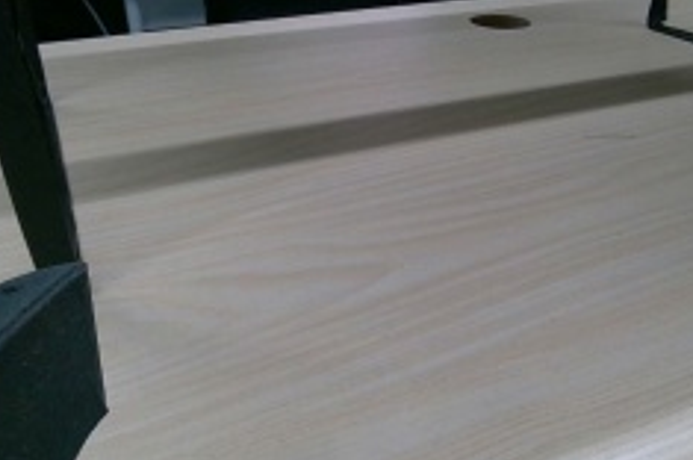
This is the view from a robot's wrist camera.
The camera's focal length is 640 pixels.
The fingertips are 62 millimetres off the table.
